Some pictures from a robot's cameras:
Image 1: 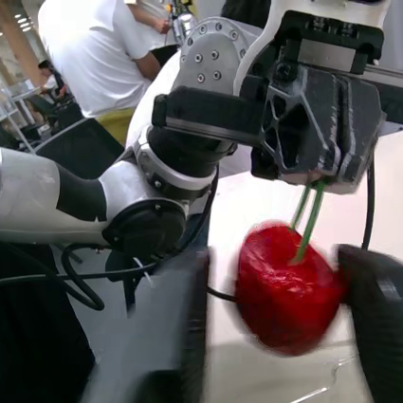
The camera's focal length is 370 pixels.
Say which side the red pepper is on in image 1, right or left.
right

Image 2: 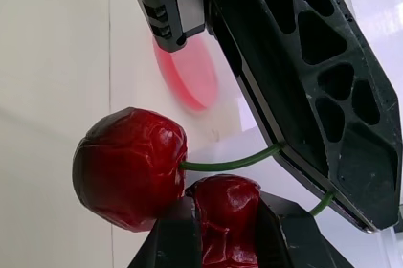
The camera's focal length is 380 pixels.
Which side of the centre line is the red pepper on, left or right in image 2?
left

